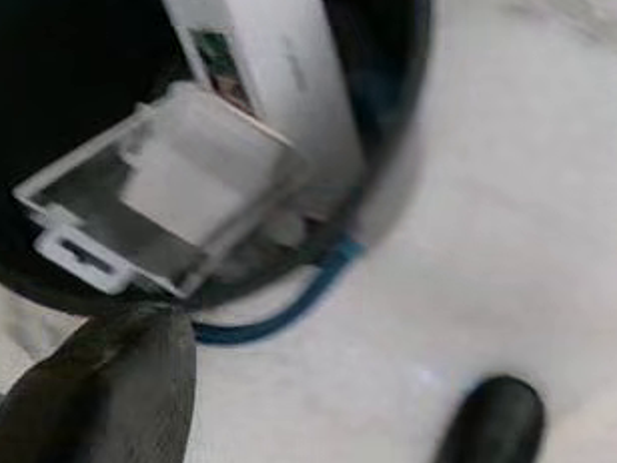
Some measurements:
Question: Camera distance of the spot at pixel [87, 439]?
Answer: 0.068 m

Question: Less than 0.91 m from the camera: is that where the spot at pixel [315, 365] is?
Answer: yes

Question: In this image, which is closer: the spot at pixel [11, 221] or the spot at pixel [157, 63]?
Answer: the spot at pixel [11, 221]

